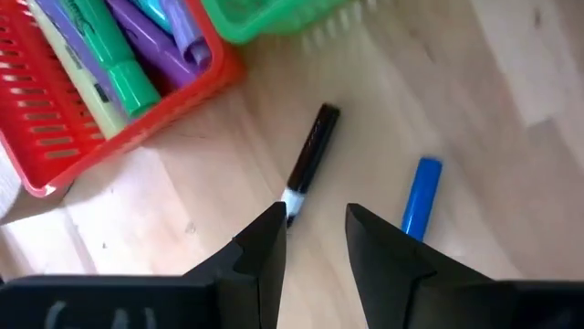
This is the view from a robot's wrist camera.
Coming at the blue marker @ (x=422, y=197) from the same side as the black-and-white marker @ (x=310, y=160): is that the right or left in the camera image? Left
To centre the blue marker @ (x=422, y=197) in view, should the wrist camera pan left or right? Right
